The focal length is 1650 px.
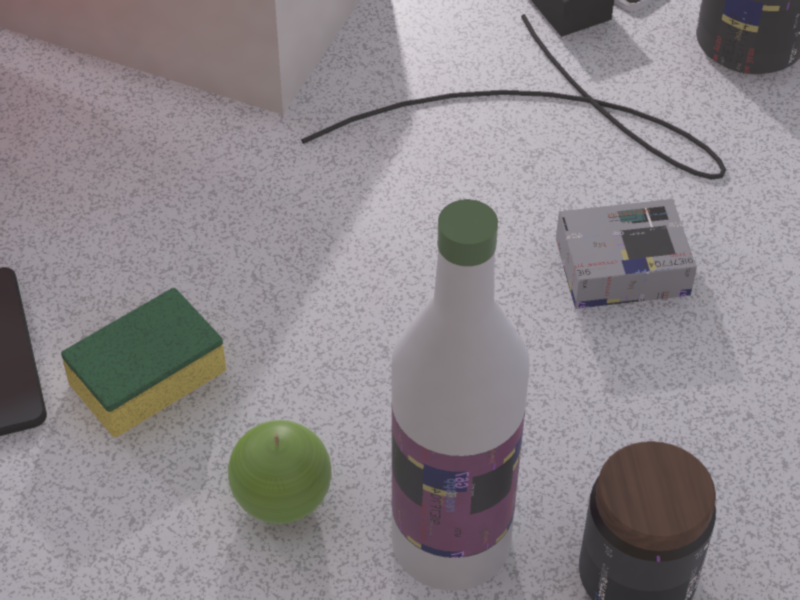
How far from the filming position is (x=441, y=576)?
1.016 m

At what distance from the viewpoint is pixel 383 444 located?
109.7 cm

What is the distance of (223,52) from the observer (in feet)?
4.161

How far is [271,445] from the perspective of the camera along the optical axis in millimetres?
1023

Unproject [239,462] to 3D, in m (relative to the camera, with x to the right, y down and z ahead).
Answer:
(-0.100, 0.101, 1.026)

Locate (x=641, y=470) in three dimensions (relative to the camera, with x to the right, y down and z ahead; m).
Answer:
(0.141, 0.100, 0.966)

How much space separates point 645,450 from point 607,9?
0.499 meters

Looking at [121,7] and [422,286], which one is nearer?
[422,286]

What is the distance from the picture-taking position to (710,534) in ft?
3.155

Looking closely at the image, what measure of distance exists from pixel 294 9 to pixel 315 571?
44.3 cm

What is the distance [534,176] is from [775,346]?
22.7 centimetres

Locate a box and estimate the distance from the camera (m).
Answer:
[625,253], 1.161 m

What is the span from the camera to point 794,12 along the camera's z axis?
1.272 m

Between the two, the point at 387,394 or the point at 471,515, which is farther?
the point at 387,394

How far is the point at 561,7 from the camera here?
1330mm

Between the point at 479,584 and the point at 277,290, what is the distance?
275mm

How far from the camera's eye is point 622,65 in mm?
1331

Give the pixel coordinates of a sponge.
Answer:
[144, 361]

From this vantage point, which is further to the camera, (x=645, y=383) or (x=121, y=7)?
(x=121, y=7)
